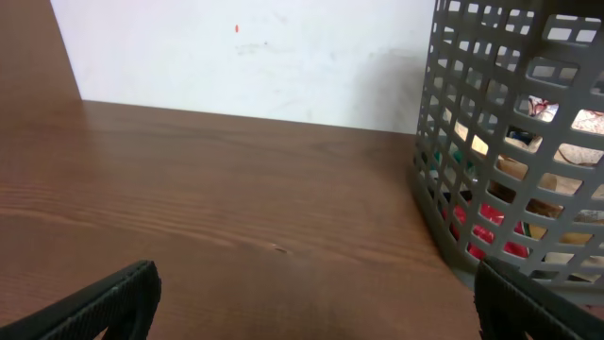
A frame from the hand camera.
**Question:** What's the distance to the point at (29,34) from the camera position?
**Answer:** 52.9 cm

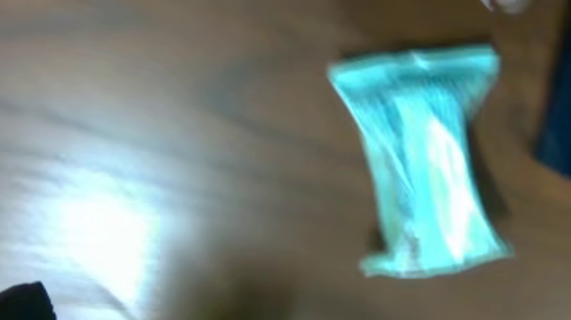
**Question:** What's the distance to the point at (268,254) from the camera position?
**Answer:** 29.9 cm

